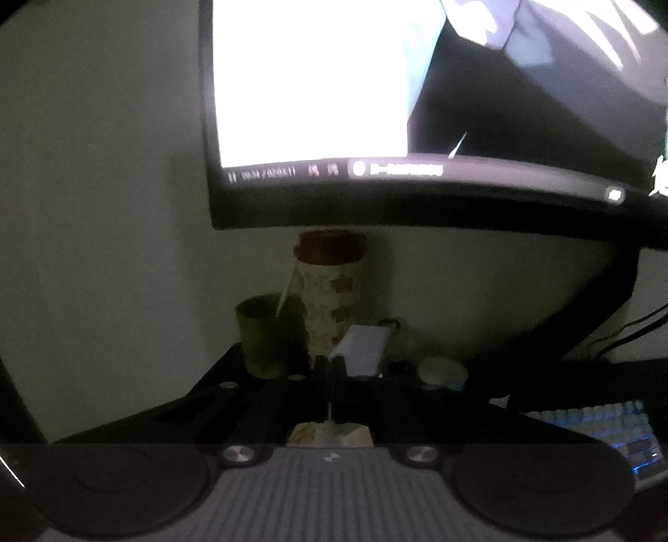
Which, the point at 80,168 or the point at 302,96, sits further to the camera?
the point at 80,168

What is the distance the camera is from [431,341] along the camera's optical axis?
1.455 feet

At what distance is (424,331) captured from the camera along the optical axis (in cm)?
44.1

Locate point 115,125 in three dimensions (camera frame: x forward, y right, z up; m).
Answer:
(0.409, -0.393, 0.296)

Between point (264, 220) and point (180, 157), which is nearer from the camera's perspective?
point (264, 220)

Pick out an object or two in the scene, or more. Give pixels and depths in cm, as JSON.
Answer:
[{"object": "monitor", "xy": [334, 104], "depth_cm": 10.9}]

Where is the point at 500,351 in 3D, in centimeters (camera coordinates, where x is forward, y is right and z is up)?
(41.9, 26.1, -9.9)

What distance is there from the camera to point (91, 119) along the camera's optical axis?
1.340 ft

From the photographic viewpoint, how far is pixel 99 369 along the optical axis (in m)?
0.671

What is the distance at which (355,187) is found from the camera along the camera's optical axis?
0.120 metres

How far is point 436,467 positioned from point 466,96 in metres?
0.127

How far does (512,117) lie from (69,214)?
780 mm

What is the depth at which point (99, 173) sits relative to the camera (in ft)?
1.477

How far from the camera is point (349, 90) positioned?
106mm

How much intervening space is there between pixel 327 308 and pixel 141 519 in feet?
1.103

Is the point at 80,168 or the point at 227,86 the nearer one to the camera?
the point at 227,86

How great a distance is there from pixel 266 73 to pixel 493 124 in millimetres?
97

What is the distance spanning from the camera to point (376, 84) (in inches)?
4.07
